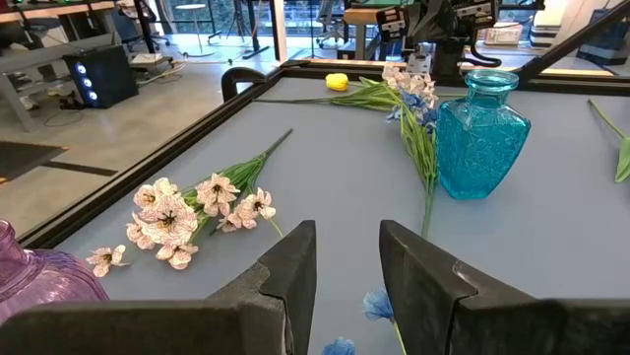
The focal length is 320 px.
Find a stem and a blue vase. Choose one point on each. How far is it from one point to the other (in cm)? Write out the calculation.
Stem: at (592, 103), depth ≈ 55.6 cm
Blue vase: at (482, 127), depth ≈ 29.7 cm
Offset in the image plane ≈ 34.1 cm
Depth offset = 55.6 - 29.7 = 25.9 cm
Straight-line distance = √(offset in the image plane² + depth offset²) = √(34.1² + 25.9²) = 42.8 cm
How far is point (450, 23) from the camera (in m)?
0.48
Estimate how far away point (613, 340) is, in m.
0.04
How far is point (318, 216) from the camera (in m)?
0.34
